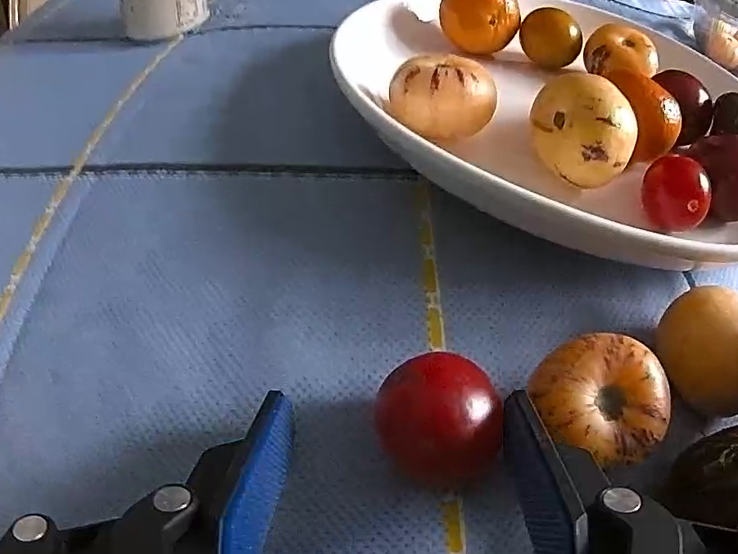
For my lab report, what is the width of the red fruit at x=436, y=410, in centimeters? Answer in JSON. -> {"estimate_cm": 3.0}
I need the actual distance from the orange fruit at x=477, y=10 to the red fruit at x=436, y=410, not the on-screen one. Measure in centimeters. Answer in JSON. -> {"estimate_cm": 22.8}
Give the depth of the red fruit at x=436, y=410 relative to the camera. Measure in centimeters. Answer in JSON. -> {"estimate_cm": 11.0}
